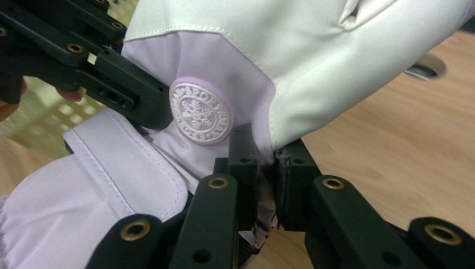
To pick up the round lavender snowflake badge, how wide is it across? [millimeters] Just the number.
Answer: 27
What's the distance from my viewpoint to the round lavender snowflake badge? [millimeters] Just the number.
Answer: 87
